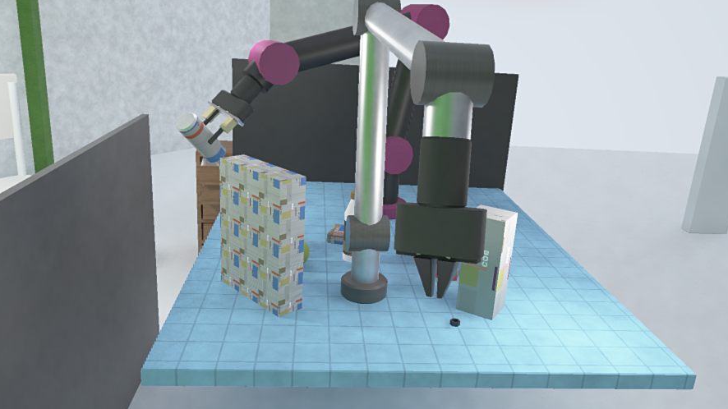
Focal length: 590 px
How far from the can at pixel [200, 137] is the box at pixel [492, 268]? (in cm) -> 72.4
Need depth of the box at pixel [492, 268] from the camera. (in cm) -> 106.3
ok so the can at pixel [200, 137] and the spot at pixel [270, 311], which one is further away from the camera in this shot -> can at pixel [200, 137]
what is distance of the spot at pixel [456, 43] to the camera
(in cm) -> 63.3
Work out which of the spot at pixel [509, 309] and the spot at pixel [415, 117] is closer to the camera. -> spot at pixel [509, 309]
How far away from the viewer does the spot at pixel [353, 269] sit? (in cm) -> 112.9
